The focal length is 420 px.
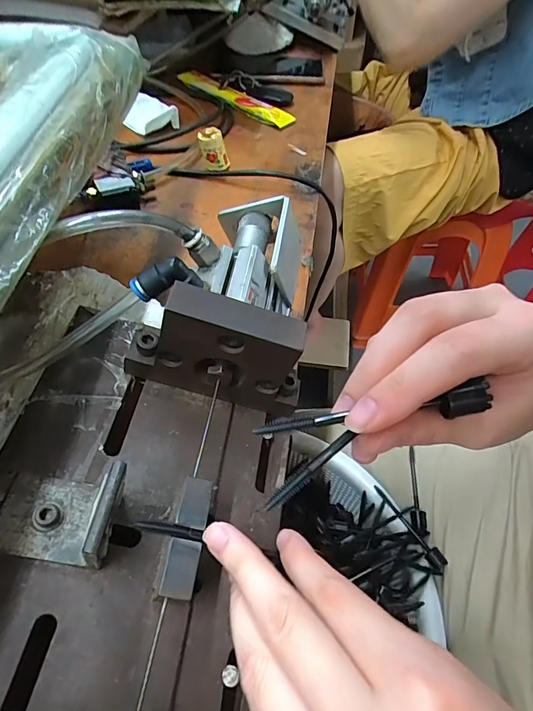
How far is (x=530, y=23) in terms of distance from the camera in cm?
57.2

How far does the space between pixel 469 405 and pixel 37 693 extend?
200 mm

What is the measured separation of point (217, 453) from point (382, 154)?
600 millimetres

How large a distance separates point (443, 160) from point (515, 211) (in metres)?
0.294

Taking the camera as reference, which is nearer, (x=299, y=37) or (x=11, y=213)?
(x=11, y=213)

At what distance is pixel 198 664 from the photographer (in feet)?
0.611

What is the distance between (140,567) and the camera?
20.0cm

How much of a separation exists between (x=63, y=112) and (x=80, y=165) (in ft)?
0.091

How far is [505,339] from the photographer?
150 mm

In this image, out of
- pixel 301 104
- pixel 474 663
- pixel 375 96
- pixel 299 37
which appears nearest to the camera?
pixel 474 663

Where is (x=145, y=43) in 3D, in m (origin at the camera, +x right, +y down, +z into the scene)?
(-0.163, -0.421, 0.567)

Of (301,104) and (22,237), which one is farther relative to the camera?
(301,104)

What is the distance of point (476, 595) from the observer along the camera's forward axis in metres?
0.350

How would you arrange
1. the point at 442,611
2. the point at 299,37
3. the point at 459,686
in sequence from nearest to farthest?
the point at 459,686, the point at 442,611, the point at 299,37

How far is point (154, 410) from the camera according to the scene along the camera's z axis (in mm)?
242

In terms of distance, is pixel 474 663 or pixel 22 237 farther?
pixel 474 663

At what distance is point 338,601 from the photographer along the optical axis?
5.77 inches

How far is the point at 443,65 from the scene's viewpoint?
2.194ft

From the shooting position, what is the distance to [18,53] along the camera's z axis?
27.8 centimetres

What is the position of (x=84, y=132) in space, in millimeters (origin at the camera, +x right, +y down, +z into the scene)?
(-103, -126, 238)

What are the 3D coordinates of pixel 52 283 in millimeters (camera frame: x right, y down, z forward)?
(-145, -49, 285)

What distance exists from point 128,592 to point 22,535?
0.176 ft

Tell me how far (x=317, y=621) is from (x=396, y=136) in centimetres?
73.4
